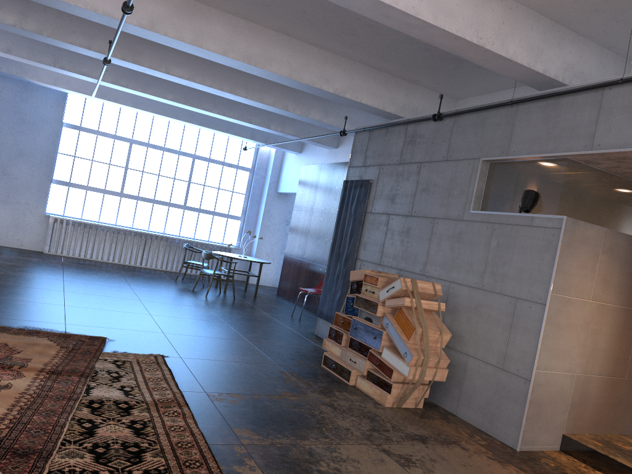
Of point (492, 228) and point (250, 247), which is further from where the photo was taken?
point (250, 247)

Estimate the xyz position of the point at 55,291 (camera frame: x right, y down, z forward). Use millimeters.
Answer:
(-4190, 630, 8064)

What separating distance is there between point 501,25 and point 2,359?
515 cm

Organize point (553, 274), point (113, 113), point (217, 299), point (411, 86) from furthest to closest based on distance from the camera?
1. point (113, 113)
2. point (217, 299)
3. point (411, 86)
4. point (553, 274)

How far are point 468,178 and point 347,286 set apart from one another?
107 inches

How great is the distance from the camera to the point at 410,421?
16.9 feet

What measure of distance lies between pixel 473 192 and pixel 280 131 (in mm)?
5939

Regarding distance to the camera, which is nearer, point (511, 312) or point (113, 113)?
point (511, 312)

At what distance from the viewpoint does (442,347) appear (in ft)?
17.9

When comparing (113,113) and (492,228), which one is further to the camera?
(113,113)

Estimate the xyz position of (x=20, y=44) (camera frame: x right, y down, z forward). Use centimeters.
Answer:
(-518, -332, 886)

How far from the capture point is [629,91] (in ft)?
14.8

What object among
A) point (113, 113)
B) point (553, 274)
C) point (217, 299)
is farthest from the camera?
point (113, 113)

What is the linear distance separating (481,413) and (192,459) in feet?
9.96

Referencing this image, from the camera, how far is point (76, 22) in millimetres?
7458

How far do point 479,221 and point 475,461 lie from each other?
2.50 metres

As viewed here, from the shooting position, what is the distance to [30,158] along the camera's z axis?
479 inches

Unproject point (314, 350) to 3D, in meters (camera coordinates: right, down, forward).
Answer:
(-0.34, 1.39, 7.52)

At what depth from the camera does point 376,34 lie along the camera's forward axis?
6.34 m

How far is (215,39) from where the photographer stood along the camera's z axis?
654 cm

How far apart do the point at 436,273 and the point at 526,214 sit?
1.40m

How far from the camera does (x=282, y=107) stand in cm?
892

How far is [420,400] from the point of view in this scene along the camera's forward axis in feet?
18.3
